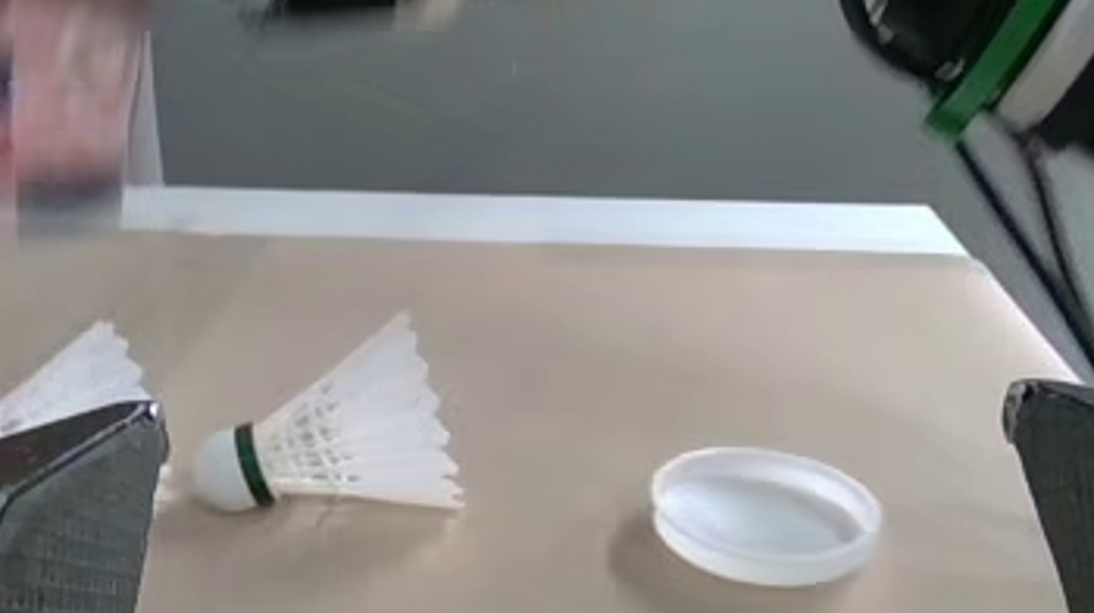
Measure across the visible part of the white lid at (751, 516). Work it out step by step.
Actual size ≈ 6.5 cm
Endpoints: (654, 504), (880, 532)
Size in the image = √((880 − 654)² + (532 − 504)²) = 228 px
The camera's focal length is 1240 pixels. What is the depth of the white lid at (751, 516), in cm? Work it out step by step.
Distance = focal length × actual size / size in the image = 1240 × 6.5 / 228 = 35.4 cm
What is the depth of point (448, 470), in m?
0.38
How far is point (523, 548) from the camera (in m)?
0.36
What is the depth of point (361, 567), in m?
0.35
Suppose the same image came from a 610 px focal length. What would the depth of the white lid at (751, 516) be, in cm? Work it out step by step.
Distance = focal length × actual size / size in the image = 610 × 6.5 / 228 = 17.4 cm
